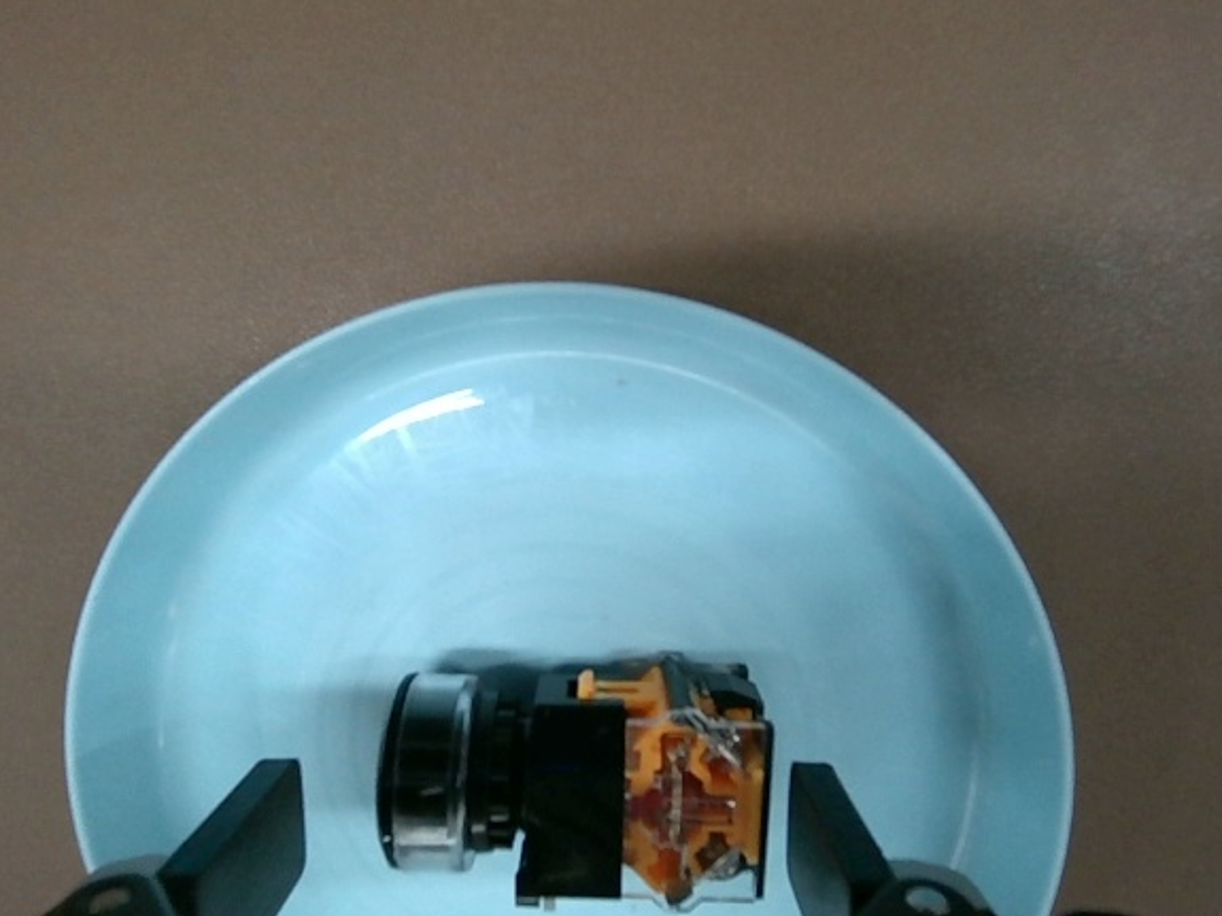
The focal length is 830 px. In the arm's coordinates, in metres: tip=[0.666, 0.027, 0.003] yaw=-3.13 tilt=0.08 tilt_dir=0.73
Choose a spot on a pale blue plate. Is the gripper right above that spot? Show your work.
Pale blue plate: pixel (207, 594)
Going straight down, the gripper lands at: (546, 807)
Gap right in the image ≈ -0.063 m
Gap up in the image ≈ 0.046 m
Image right, in the arm's axes = (cos(yaw), sin(yaw)) = (cos(-3.13), sin(-3.13)) = (-1.000, -0.012)
Image up, in the arm's axes = (-sin(yaw), cos(yaw)) = (0.012, -1.000)
Move = gap right × image right + gap up × image up = -0.063 × (-1.000, -0.012) + 0.046 × (0.012, -1.000) = (0.064, -0.045) m
Goal = tip + move = (0.666, 0.027) + (0.064, -0.045) = (0.730, -0.018) m
Distance to move = √(0.064² + (-0.045)²) = 0.078 m
Lined up (within 0.02 m)? 0.078 ≥ 0.02, so no
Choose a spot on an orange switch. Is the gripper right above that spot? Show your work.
Orange switch: pixel (587, 785)
Going straight down, the gripper lands at: (546, 807)
Gap right in the image ≈ 0.010 m
Gap up in the image ≈ 0.017 m
Image right, in the arm's axes = (cos(yaw), sin(yaw)) = (cos(-3.13), sin(-3.13)) = (-1.000, -0.012)
Image up, in the arm's axes = (-sin(yaw), cos(yaw)) = (0.012, -1.000)
Move = gap right × image right + gap up × image up = 0.010 × (-1.000, -0.012) + 0.017 × (0.012, -1.000) = (-0.010, -0.017) m
Goal = tip + move = (0.666, 0.027) + (-0.010, -0.017) = (0.656, 0.010) m
Distance to move = √((-0.010)² + (-0.017)²) = 0.01972 m
Lined up (within 0.02 m)? 0.01972 < 0.02, so yes
